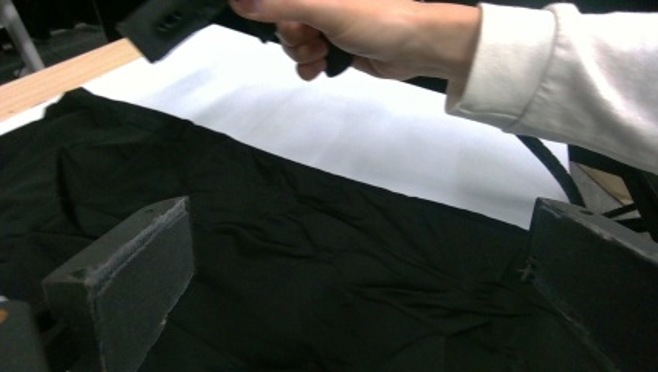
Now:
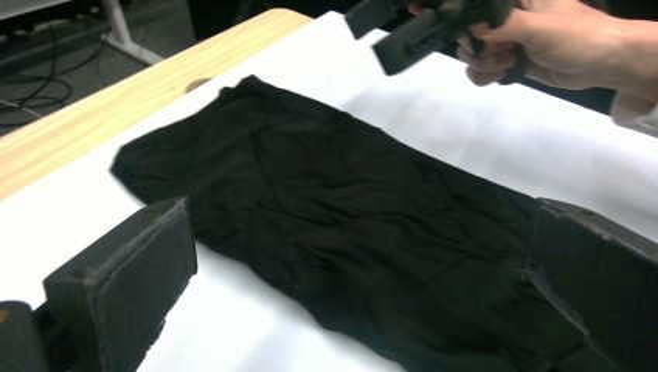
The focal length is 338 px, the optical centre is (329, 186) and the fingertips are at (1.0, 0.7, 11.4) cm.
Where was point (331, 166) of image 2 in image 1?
[159, 178]
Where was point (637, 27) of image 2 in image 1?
[428, 8]
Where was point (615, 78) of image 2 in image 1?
[426, 64]
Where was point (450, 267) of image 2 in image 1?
[282, 275]
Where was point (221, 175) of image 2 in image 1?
[4, 199]
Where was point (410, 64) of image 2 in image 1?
[171, 48]
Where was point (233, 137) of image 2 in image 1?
[40, 155]
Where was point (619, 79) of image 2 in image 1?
[432, 65]
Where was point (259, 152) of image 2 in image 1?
[67, 169]
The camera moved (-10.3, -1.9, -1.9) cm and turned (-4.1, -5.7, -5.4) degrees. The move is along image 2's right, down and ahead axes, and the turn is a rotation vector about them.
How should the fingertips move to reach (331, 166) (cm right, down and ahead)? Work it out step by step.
In image 1: (159, 178)
Lens distortion: small
With the camera's turn undone = (159, 178) rotated by (4.1, 5.7, 5.4) degrees = (201, 141)
Disparity in x = 201 - 331 = -130 px
Pixels from centre = 201 - 329 = -128 px
Depth = (focal length * move right - pixels from centre * move ahead) / disparity = (338 * (-10.3) - (-128) * (-1.9)) / (-130) = (-3481.4 - 243.2) / (-130) = -3724.6 / (-130) = 28.7 cm
Right of the camera = (x - centre x) * depth / focal length = (331 - 329) * 28.7 / 338 = 0.2 cm
Down from the camera = (y - centre y) * depth / focal length = (166 - 186) * 28.7 / 338 = -1.7 cm
Offset = (right, down, depth) - fingertips = (0.2, -1.7, 28.7) - (1.0, 0.7, 11.4) = (-0.8, -2.4, 17.3) cm
Is that point where the fingertips would close? no
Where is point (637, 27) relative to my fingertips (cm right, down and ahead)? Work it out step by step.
In image 1: (428, 8)
Lens distortion: small
With the camera's turn undone = (428, 8) rotated by (4.1, 5.7, 5.4) degrees = (490, -19)
Disparity in x = 490 - 637 = -147 px
Pixels from centre = 490 - 329 = 161 px
Depth = (focal length * move right - pixels from centre * move ahead) / disparity = (338 * (-10.3) - 161 * (-1.9)) / (-147) = (-3481.4 - (-305.9)) / (-147) = -3175.5 / (-147) = 21.6 cm
Right of the camera ≈ 19.8 cm
Down from the camera ≈ -10.3 cm
Offset = (right, down, depth) - fingertips = (19.8, -10.3, 21.6) - (1.0, 0.7, 11.4) = (18.8, -11.0, 10.2) cm
Is that point where the fingertips would close? no
